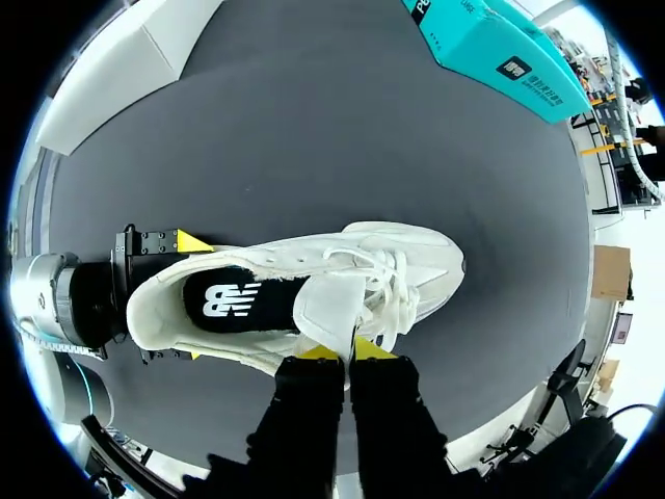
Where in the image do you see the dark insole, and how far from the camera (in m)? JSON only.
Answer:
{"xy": [235, 298], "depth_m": 0.167}

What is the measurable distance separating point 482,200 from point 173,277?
1.146 ft

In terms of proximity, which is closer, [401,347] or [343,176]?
[343,176]

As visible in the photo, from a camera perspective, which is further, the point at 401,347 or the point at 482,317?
the point at 482,317

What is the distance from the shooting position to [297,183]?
209 mm

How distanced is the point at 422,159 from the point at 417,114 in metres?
0.066

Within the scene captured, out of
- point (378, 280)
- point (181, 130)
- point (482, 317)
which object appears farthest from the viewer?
point (482, 317)

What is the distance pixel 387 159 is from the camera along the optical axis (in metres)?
0.224

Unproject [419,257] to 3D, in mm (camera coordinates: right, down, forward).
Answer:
(57, 1, 171)

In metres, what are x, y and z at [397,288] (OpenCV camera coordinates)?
(0.035, 0.023, 0.152)

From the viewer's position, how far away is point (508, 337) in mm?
279

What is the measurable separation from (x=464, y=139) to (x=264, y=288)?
309 millimetres

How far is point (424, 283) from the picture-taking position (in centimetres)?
17.2

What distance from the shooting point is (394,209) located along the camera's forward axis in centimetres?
22.8

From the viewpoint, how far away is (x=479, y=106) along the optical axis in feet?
0.810

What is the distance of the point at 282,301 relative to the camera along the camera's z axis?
0.176 metres

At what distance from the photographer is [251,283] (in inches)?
6.68

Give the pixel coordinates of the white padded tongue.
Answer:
(327,304)

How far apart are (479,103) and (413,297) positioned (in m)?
0.342
